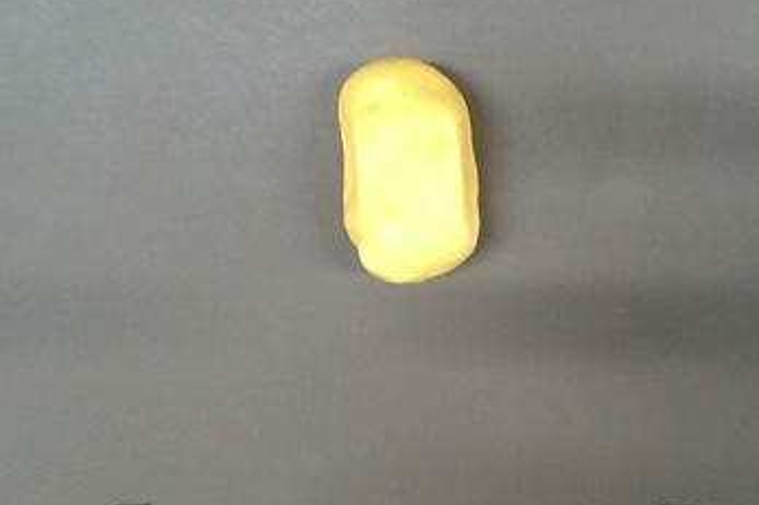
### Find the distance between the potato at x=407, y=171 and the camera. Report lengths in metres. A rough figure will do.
I'd estimate 0.32m.

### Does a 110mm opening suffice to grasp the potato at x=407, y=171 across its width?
Yes

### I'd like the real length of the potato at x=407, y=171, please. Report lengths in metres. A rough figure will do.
Maybe 0.09m.

